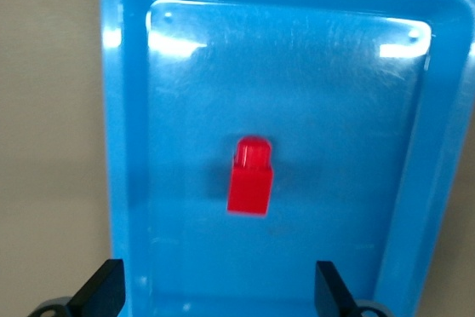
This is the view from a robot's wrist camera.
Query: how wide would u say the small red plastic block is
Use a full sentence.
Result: The real-world width of the small red plastic block is close to 3.1 cm.
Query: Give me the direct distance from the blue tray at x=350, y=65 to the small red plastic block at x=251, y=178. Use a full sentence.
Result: Between the blue tray at x=350, y=65 and the small red plastic block at x=251, y=178, the distance is 11.6 cm.
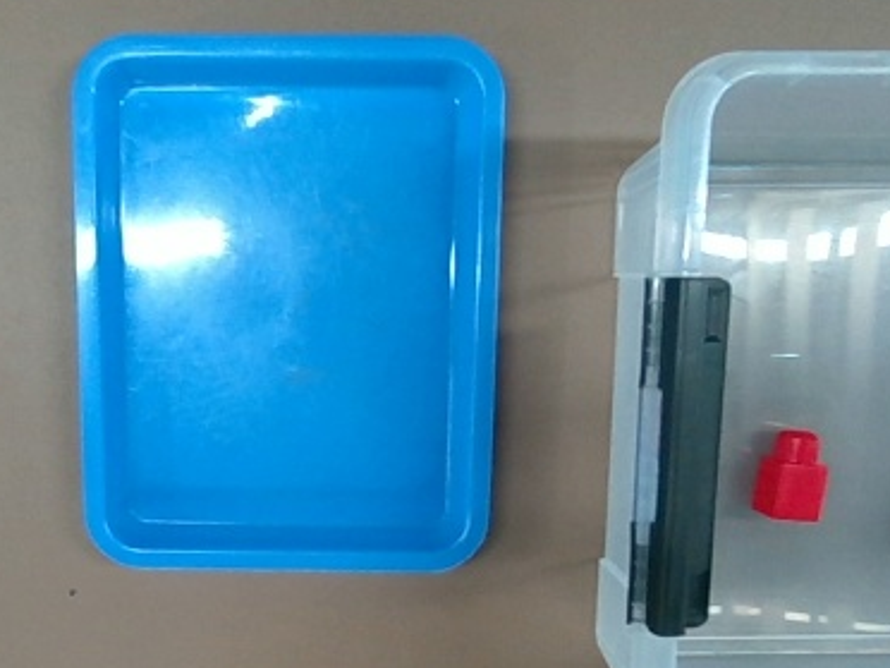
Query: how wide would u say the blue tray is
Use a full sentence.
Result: The real-world width of the blue tray is close to 26.3 cm.
